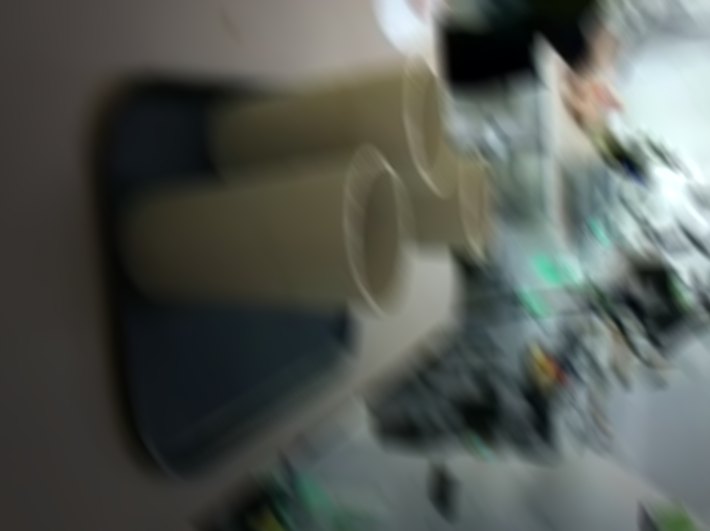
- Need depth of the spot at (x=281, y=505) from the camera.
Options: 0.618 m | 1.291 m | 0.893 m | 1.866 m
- 0.893 m
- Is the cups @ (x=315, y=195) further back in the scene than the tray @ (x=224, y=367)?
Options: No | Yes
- No
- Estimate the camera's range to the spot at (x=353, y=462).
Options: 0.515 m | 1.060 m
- 1.060 m
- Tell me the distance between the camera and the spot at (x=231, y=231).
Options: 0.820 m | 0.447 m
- 0.447 m
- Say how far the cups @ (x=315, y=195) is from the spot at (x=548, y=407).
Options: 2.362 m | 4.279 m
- 2.362 m
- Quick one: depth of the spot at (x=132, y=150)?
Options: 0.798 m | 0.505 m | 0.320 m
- 0.505 m
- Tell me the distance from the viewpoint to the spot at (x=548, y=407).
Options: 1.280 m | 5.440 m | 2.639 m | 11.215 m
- 2.639 m
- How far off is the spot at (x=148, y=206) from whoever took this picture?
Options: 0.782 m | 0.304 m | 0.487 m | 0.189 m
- 0.487 m
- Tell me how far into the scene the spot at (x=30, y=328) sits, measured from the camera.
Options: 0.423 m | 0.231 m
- 0.423 m
